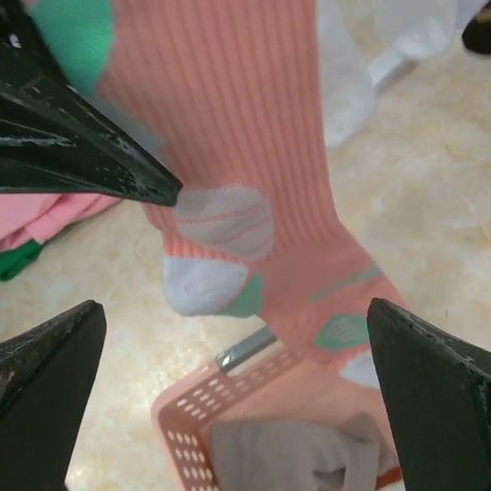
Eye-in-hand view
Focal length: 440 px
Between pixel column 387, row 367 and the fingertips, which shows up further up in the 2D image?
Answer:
The fingertips
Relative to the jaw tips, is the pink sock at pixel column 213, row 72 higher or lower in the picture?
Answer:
Higher
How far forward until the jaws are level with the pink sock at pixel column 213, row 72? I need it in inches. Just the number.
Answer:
2.1
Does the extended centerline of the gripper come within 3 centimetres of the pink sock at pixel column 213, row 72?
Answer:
No
